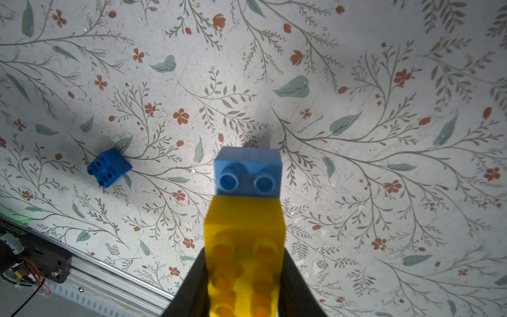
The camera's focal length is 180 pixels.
<question>Along the approach direction, how far must the gripper still advance to reach the blue block at <247, 167>?</question>
<answer>1.0 cm from the fingertips.</answer>
<question>What horizontal-and-vertical displacement aligns the gripper with the yellow brick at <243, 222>?</question>
<answer>0.1 cm to the left and 3.4 cm up should do it.</answer>
<question>Based on the hand-eye camera, up or down to aim at the blue block at <247, 167>?</question>
<answer>Up, in the image.</answer>
